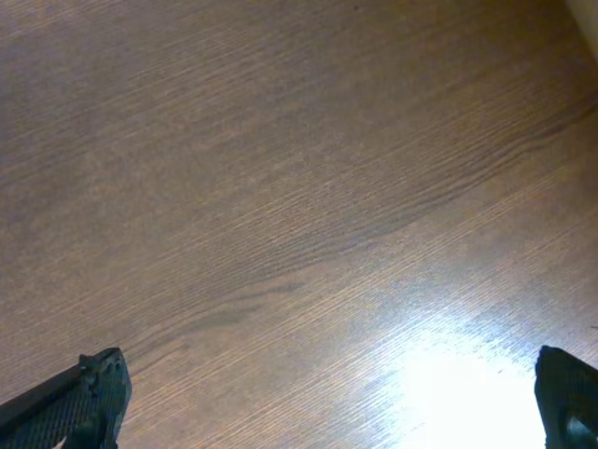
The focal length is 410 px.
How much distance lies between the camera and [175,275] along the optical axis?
320mm

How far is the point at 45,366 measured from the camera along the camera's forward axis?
0.30 m

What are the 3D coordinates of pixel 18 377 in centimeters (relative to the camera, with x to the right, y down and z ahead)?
(-20.0, 10.9, 29.9)

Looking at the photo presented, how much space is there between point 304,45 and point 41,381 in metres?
0.34

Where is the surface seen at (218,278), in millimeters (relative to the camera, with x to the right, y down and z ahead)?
(-63, 43, 324)

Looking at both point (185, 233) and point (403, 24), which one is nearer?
point (185, 233)

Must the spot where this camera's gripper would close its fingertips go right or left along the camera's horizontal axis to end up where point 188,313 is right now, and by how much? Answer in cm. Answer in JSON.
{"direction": "left", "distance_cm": 9.0}

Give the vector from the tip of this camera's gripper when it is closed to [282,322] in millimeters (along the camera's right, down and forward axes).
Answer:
(-18, 44, 231)

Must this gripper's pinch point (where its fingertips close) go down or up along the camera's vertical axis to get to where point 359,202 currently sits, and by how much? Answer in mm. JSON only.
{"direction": "up", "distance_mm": 53}

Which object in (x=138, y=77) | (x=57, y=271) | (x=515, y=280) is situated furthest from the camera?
(x=515, y=280)

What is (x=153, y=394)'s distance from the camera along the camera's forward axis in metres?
0.31

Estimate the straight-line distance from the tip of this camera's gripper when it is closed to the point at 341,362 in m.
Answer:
0.25

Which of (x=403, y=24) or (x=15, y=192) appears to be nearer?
(x=15, y=192)

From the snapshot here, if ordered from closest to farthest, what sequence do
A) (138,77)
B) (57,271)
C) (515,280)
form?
(57,271), (138,77), (515,280)

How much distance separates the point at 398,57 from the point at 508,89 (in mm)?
115

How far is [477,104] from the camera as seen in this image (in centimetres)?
37.1

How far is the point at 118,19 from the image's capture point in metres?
0.34

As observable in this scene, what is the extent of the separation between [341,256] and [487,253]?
0.444 feet

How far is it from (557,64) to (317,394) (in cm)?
39.1

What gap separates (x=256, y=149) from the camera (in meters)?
0.34

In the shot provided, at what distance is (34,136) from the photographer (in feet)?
1.05

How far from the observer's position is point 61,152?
0.32m

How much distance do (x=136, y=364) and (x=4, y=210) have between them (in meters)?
0.15

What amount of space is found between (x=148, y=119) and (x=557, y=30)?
1.328ft

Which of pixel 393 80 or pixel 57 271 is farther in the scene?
pixel 393 80

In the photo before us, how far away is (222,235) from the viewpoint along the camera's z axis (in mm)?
328

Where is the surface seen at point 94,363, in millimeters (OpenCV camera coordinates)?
(-44, 30, 89)
